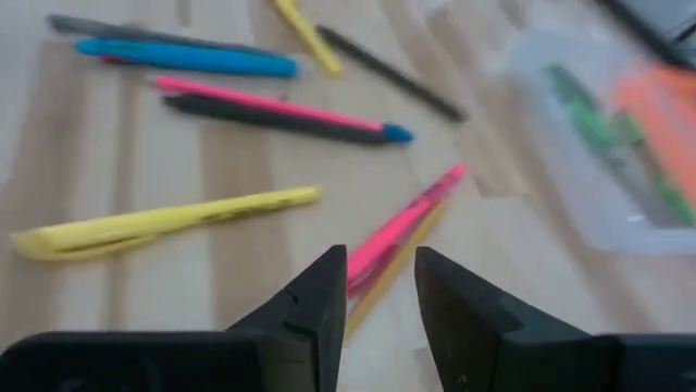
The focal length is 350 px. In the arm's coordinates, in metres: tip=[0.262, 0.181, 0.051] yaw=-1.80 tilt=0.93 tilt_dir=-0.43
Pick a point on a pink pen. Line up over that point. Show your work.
Pink pen: pixel (408, 223)
Going straight down, the gripper lands at: (330, 316)
Offset right in the picture ≈ 0.047 m
Offset up in the picture ≈ 0.058 m
Picture right, in the arm's axes = (cos(yaw), sin(yaw)) = (cos(-1.80), sin(-1.80)) = (-0.227, -0.974)
Picture up, in the arm's axes = (-sin(yaw), cos(yaw)) = (0.974, -0.227)
Move = offset right · picture right + offset up · picture up = 0.047 · (-0.227, -0.974) + 0.058 · (0.974, -0.227) = (0.046, -0.059) m
Target = tip + move = (0.262, 0.181) + (0.046, -0.059) = (0.308, 0.122) m
Distance to move = √(0.046² + (-0.059)²) = 0.075 m
Lined up before the move (within 0.02 m)? 0.075 ≥ 0.02, so no
